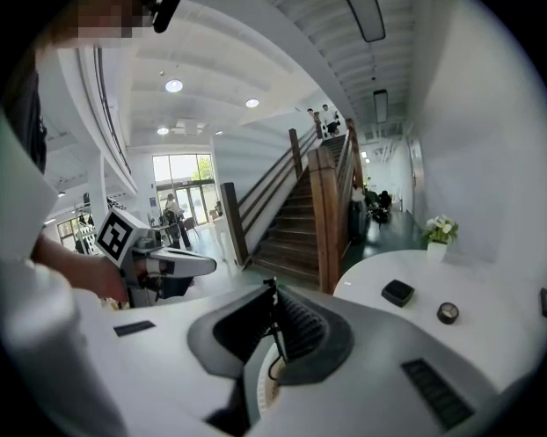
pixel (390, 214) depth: 322.2 centimeters.
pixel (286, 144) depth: 288.1 centimeters.
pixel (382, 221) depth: 280.3 centimeters.
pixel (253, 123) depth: 216.4 centimeters.
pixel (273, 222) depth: 242.5 centimeters.
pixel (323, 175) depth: 83.6 centimeters.
